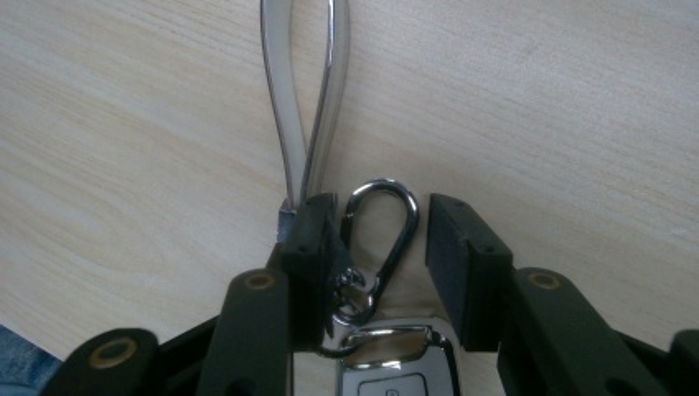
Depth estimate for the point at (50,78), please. ~12.9 cm.
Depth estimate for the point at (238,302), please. ~6.2 cm.
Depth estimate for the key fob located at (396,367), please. ~11.1 cm.
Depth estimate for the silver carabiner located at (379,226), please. ~11.6 cm.
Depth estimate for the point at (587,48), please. ~9.6 cm.
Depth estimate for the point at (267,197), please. ~12.2 cm.
